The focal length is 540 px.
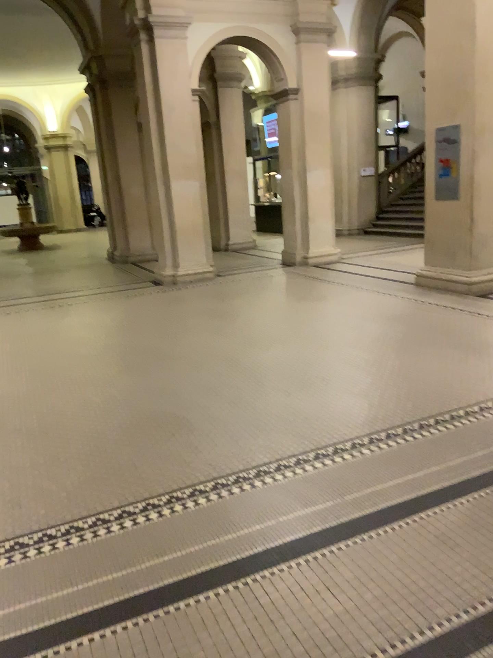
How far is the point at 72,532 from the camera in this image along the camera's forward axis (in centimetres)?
257

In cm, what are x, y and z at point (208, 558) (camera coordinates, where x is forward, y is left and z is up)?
(233, 16, -101)

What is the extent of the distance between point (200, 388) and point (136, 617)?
2.36 meters

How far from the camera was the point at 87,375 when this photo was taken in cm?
480

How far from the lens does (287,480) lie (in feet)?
9.48

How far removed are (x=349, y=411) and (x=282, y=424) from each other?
477mm

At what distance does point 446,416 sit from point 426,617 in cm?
175

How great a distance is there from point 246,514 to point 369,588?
71cm

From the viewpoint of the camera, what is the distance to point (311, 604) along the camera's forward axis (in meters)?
2.03

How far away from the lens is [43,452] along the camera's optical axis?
3.42 metres

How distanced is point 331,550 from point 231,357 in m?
2.80

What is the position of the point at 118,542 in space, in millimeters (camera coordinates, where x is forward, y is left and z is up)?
(2469, 577, -999)

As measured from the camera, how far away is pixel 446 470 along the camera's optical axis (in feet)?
9.37

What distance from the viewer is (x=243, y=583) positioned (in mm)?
2160

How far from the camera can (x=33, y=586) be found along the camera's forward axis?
7.28 feet

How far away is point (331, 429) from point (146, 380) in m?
1.78

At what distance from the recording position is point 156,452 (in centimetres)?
331

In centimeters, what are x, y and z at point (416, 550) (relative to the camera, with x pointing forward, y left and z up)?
(228, -71, -95)
